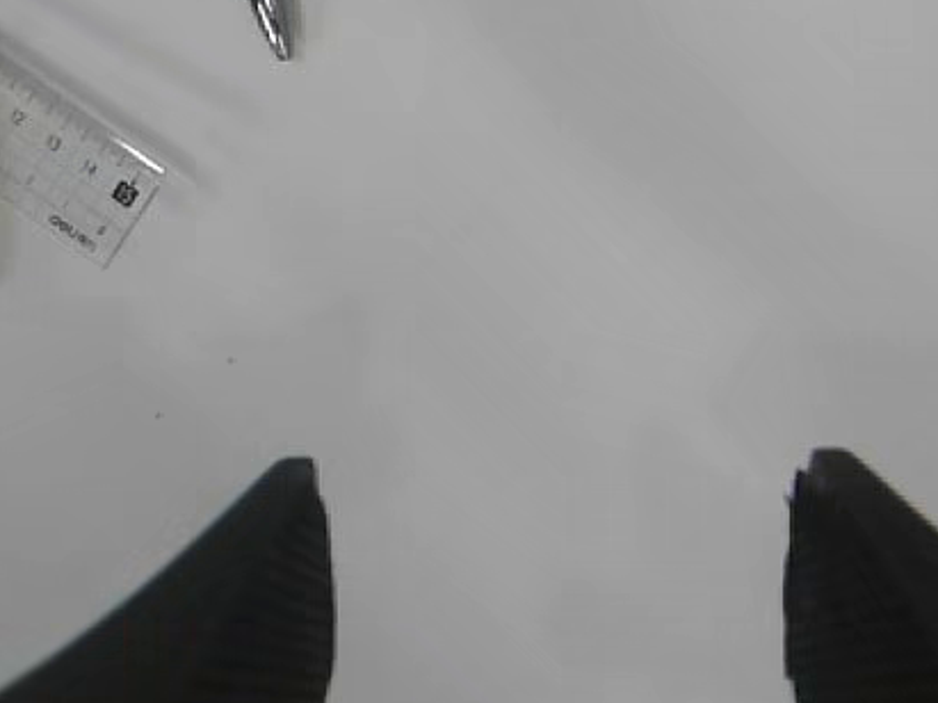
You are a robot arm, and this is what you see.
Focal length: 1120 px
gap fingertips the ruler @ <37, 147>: 7.5 in.
